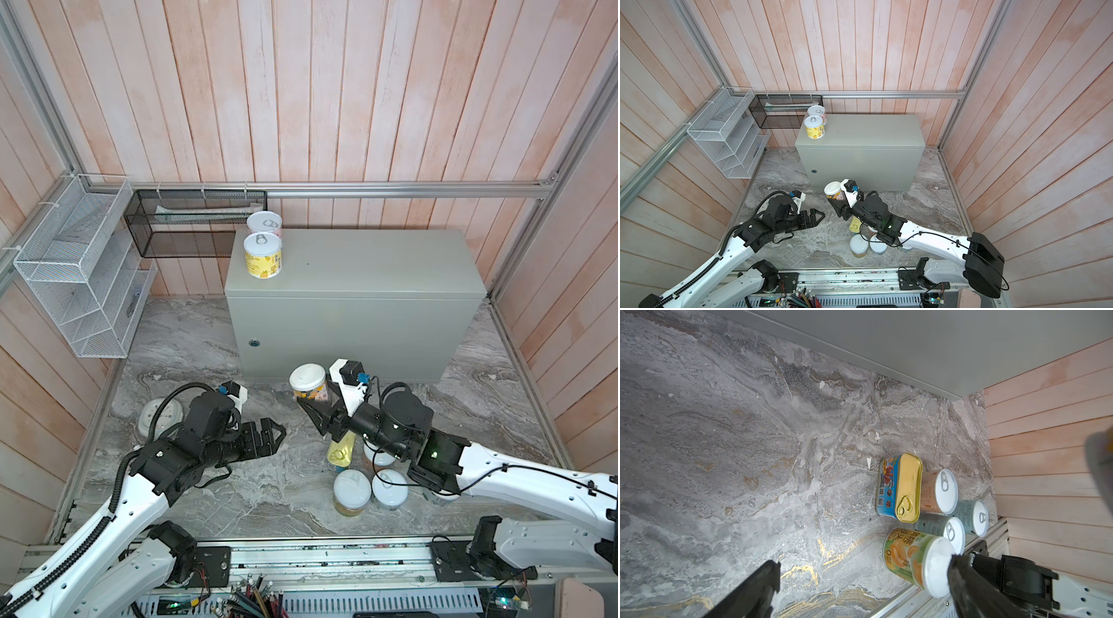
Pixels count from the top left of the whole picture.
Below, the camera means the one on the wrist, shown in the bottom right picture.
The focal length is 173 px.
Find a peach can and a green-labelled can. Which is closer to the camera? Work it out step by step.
Peach can: pixel (937, 491), depth ≈ 29.3 cm
Green-labelled can: pixel (908, 555), depth ≈ 25.2 cm
Compare the depths: 25.2 < 29.3
Closer: green-labelled can
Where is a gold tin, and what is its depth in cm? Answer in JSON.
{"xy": [906, 487], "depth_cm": 26.8}
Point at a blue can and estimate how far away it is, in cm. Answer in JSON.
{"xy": [972, 516], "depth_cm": 36.2}
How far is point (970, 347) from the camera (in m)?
0.271
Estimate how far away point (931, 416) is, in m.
0.408
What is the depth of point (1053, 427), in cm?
53.9
